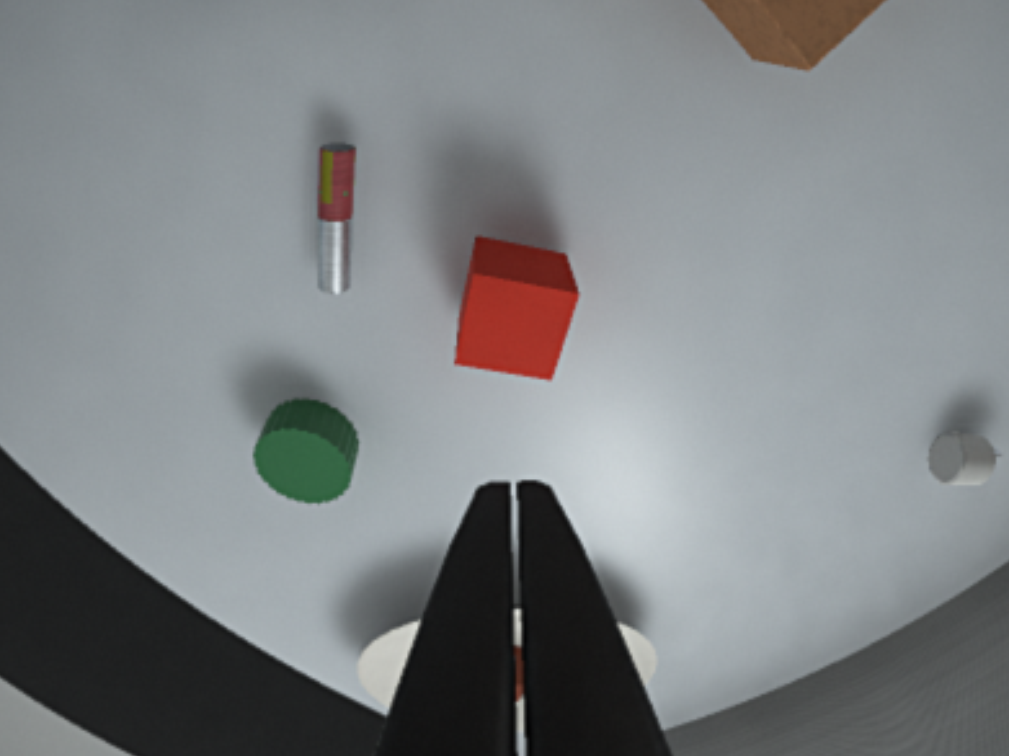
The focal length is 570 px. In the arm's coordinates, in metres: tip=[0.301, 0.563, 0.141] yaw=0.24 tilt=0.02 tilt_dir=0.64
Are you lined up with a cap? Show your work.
Cap: at (308, 452)
Spot straight below the gripper: (505, 337)
Gap right in the picture ~ -0.071 m
Gap up in the picture ~ -0.050 m
Picture right, in the arm's axes = (cos(yaw), sin(yaw)) = (cos(0.24), sin(0.24)) = (0.971, 0.238)
Picture up, in the arm's axes = (-sin(yaw), cos(yaw)) = (-0.238, 0.971)
Move = gap right * picture right + gap up * picture up = -0.071 * (0.971, 0.238) + (-0.050) * (-0.238, 0.971) = (-0.057, -0.065) m
Goal = tip + move = (0.301, 0.563) + (-0.057, -0.065) = (0.244, 0.498) m
Distance to move = sqrt((-0.057)**2 + (-0.065)**2) = 0.086 m
Lined up (within 0.02 m)? 0.086 >= 0.02, so no
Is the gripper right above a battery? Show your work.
Battery: at (334, 218)
Spot straight below the gripper: (505, 337)
Gap right in the picture ~ -0.048 m
Gap up in the picture ~ 0.031 m
Picture right, in the arm's axes = (cos(yaw), sin(yaw)) = (cos(0.24), sin(0.24)) = (0.971, 0.238)
Picture up, in the arm's axes = (-sin(yaw), cos(yaw)) = (-0.238, 0.971)
Move = gap right * picture right + gap up * picture up = -0.048 * (0.971, 0.238) + 0.031 * (-0.238, 0.971) = (-0.054, 0.019) m
Goal = tip + move = (0.301, 0.563) + (-0.054, 0.019) = (0.247, 0.582) m
Distance to move = sqrt((-0.054)**2 + 0.019**2) = 0.057 m
Lined up (within 0.02 m)? 0.057 >= 0.02, so no
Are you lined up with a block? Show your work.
Block: at (514, 308)
Spot straight below the gripper: (505, 337)
Gap right in the picture ~ 0.002 m
Gap up in the picture ~ 0.009 m
Picture right, in the arm's axes = (cos(yaw), sin(yaw)) = (cos(0.24), sin(0.24)) = (0.971, 0.238)
Picture up, in the arm's axes = (-sin(yaw), cos(yaw)) = (-0.238, 0.971)
Move = gap right * picture right + gap up * picture up = 0.002 * (0.971, 0.238) + 0.009 * (-0.238, 0.971) = (0.000, 0.009) m
Goal = tip + move = (0.301, 0.563) + (0.000, 0.009) = (0.301, 0.572) m
Distance to move = sqrt(0.000**2 + 0.009**2) = 0.009 m
Lined up (within 0.02 m)? 0.009 < 0.02, so yes
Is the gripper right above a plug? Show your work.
Plug: at (961, 457)
Spot straight below the gripper: (505, 337)
Gap right in the picture ~ 0.213 m
Gap up in the picture ~ -0.076 m
Picture right, in the arm's axes = (cos(yaw), sin(yaw)) = (cos(0.24), sin(0.24)) = (0.971, 0.238)
Picture up, in the arm's axes = (-sin(yaw), cos(yaw)) = (-0.238, 0.971)
Move = gap right * picture right + gap up * picture up = 0.213 * (0.971, 0.238) + (-0.076) * (-0.238, 0.971) = (0.225, -0.023) m
Goal = tip + move = (0.301, 0.563) + (0.225, -0.023) = (0.526, 0.540) m
Distance to move = sqrt(0.225**2 + (-0.023)**2) = 0.226 m
Lined up (within 0.02 m)? 0.226 >= 0.02, so no
